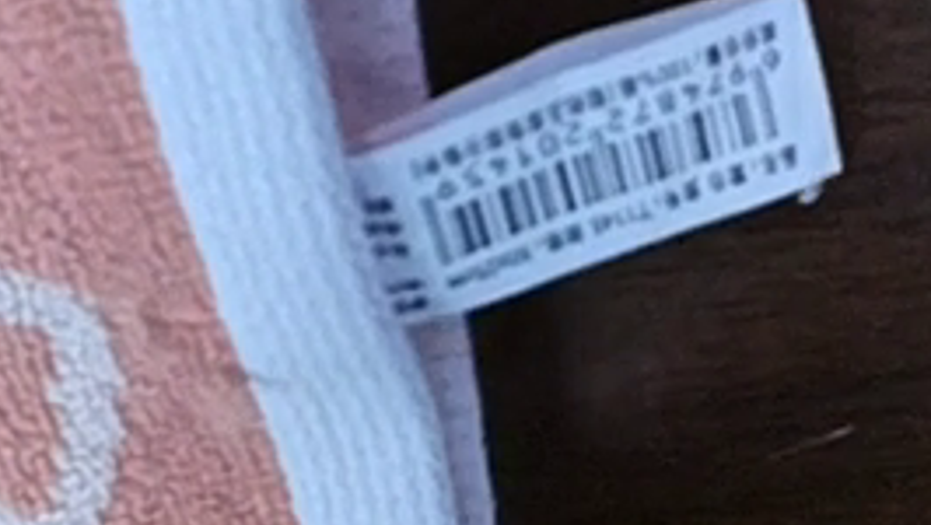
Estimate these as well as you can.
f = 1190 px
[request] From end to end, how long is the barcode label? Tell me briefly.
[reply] About 3.5 cm, I think.
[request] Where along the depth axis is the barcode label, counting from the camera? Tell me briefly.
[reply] It's roughly 8.3 cm from the lens.
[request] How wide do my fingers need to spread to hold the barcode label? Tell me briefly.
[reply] I'd put it at 1.6 cm.
